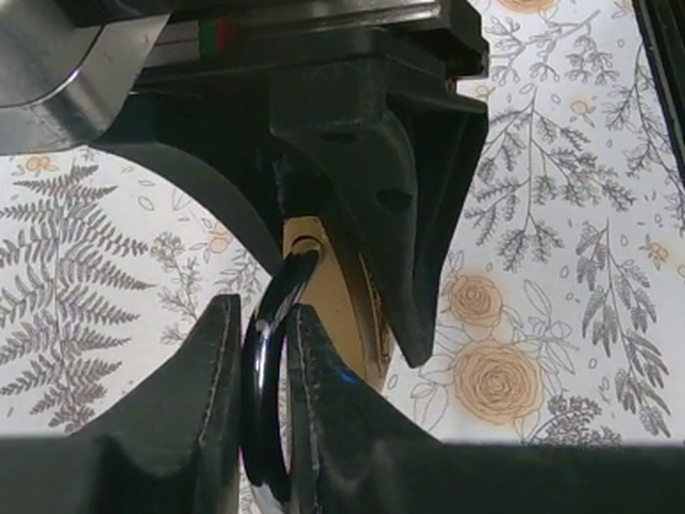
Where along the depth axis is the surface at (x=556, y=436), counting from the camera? 322 millimetres from the camera.
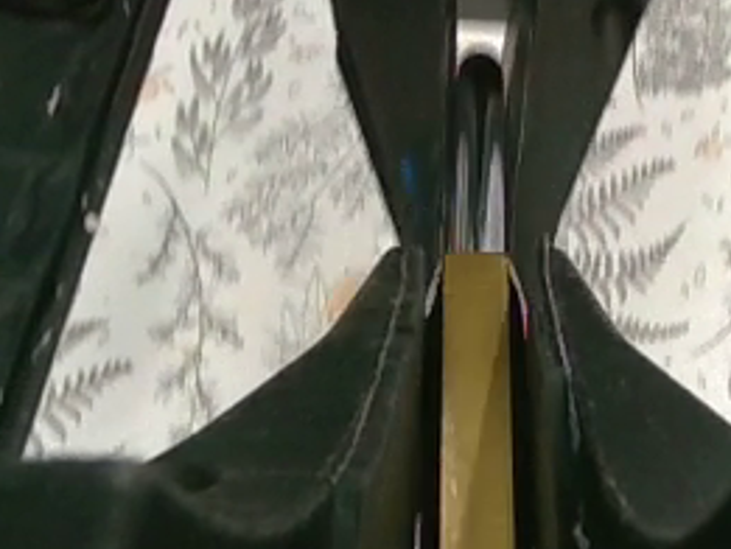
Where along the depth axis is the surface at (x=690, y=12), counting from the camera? 482 millimetres from the camera.
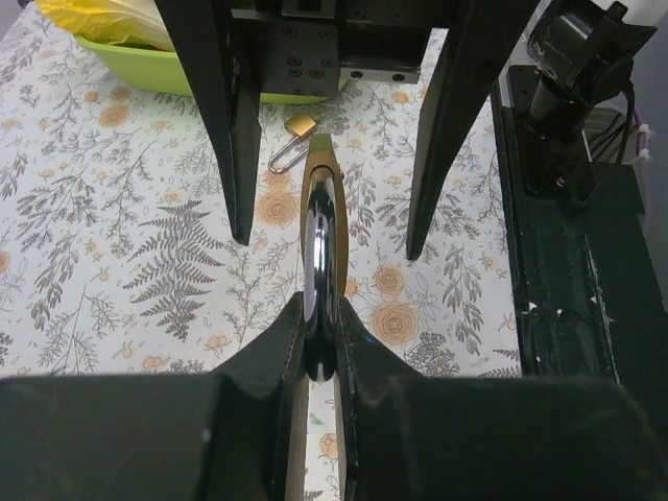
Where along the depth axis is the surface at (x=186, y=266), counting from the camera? 408 millimetres from the camera.
